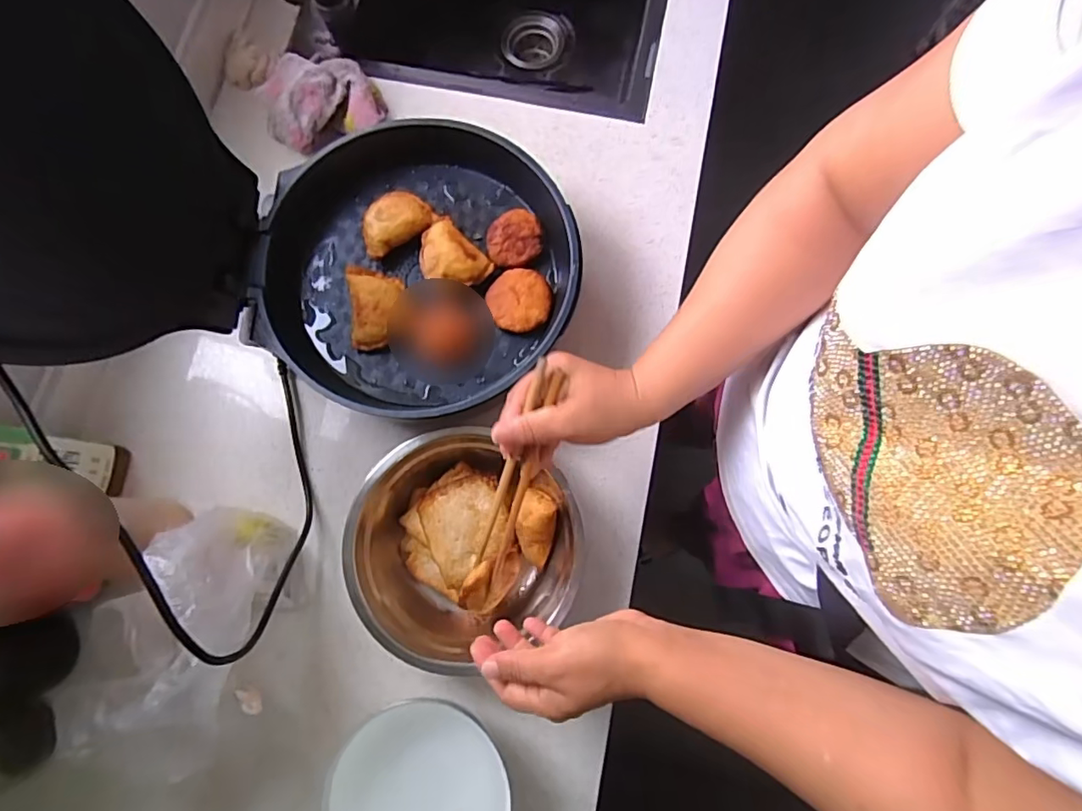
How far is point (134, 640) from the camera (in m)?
0.43
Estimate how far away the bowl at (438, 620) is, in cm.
52.7
